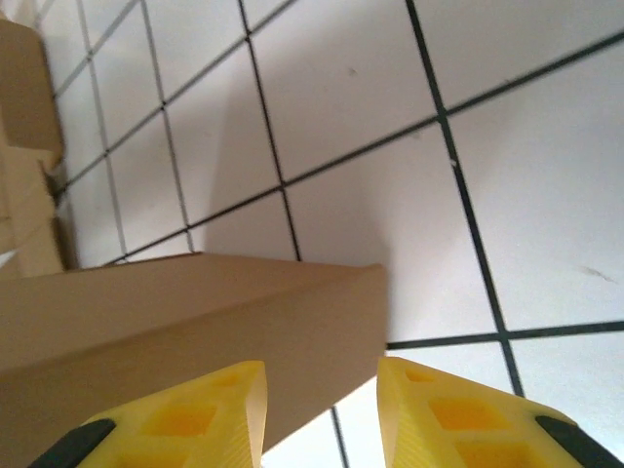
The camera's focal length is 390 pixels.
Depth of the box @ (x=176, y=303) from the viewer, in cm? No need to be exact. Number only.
13
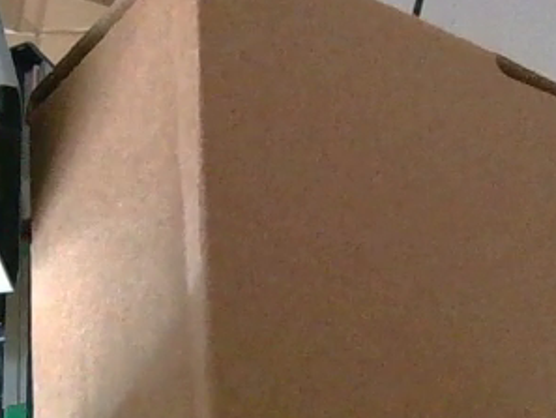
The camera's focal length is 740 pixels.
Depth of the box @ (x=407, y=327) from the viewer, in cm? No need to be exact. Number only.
9
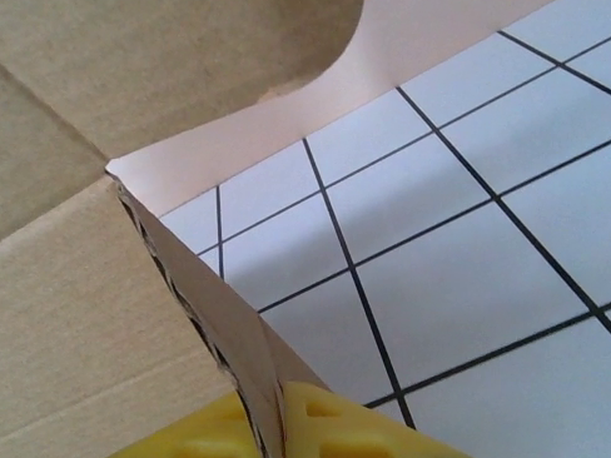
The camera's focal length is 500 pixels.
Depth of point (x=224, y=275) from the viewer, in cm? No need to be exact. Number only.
39
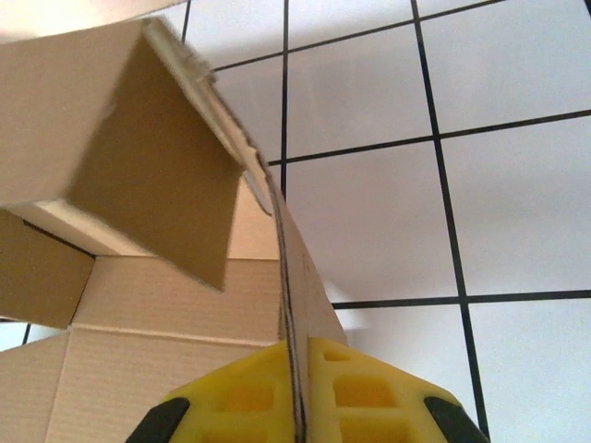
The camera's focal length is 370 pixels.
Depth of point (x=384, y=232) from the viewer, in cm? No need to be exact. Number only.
21
